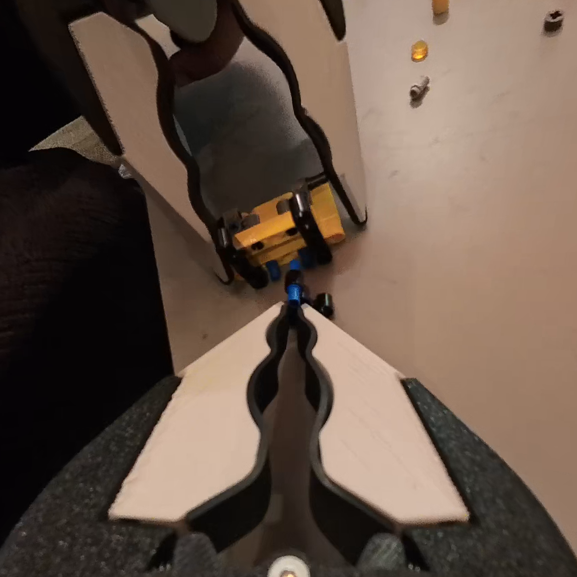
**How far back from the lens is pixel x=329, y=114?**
I'd say 15.1cm.

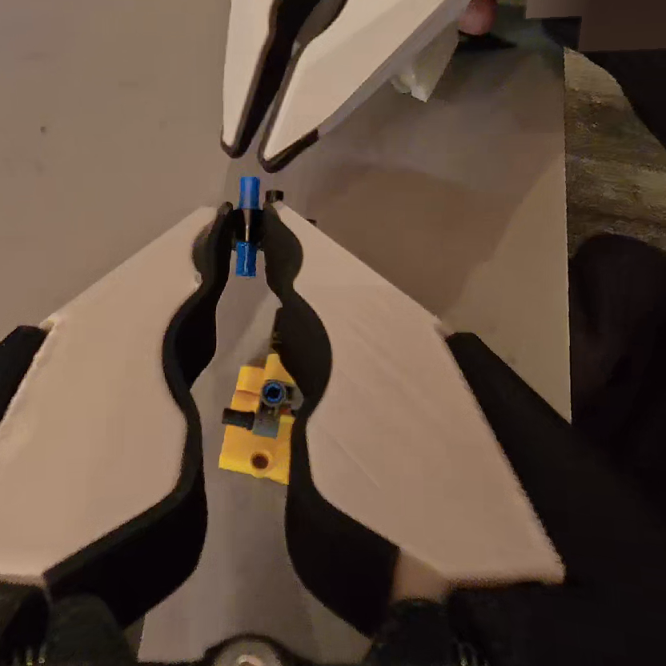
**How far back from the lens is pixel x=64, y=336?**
I'd say 9.0cm.

